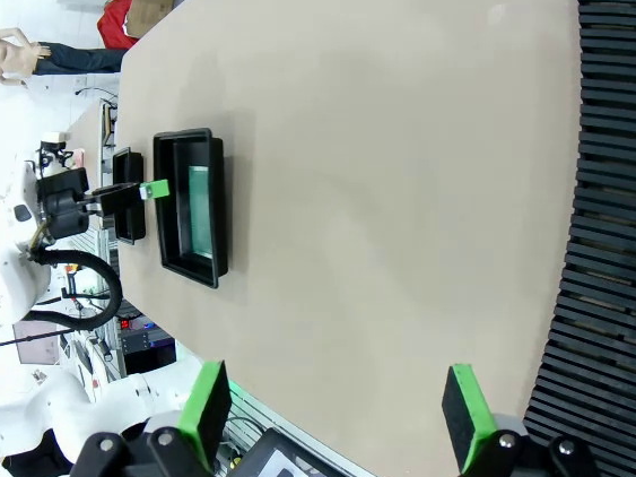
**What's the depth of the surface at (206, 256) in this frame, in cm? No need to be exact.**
55 centimeters.

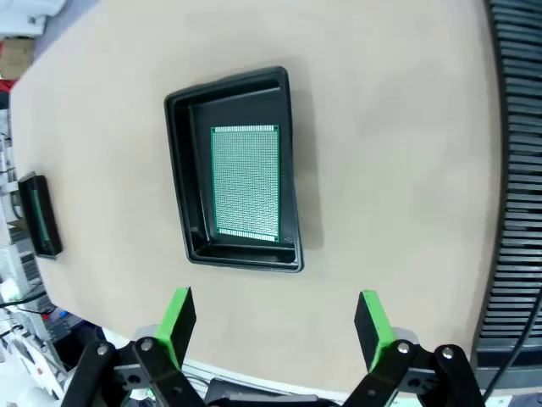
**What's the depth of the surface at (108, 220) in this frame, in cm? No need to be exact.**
44 centimeters.

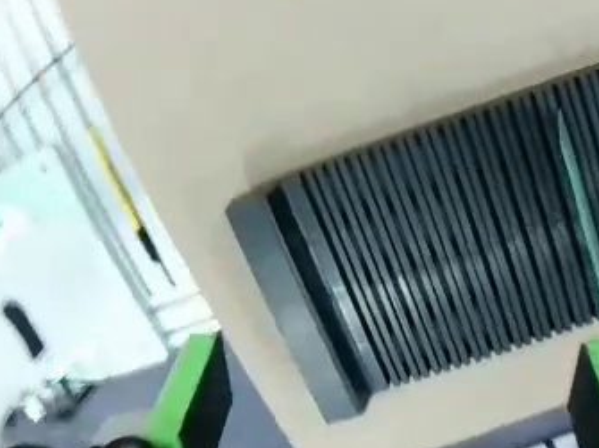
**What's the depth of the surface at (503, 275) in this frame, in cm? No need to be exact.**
43 centimeters.

